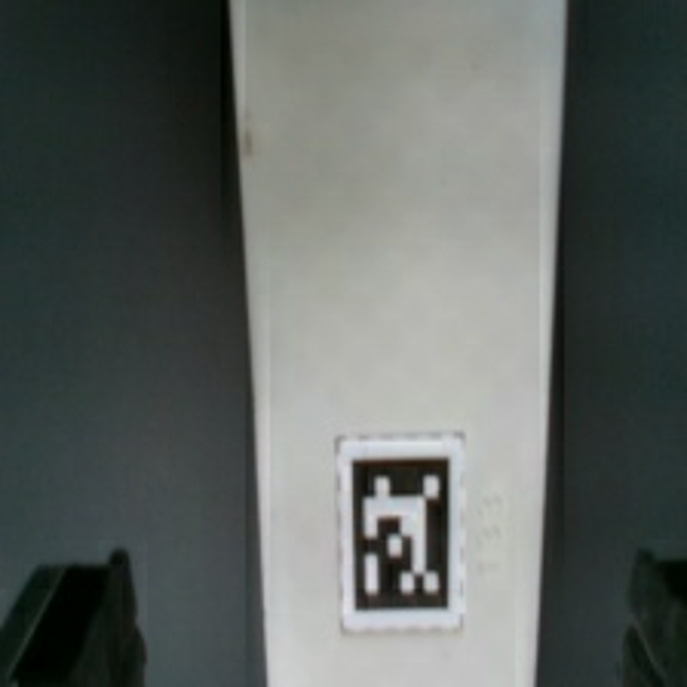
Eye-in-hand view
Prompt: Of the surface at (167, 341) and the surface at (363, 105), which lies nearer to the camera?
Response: The surface at (363, 105).

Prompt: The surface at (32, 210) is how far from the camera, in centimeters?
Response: 12.4 cm.

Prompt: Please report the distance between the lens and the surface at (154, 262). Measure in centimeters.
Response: 12.6 cm.

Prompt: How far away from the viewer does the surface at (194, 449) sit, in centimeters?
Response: 13.4 cm.

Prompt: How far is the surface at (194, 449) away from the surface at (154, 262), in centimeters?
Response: 3.0 cm.

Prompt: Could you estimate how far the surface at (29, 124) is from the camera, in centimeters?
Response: 12.1 cm.

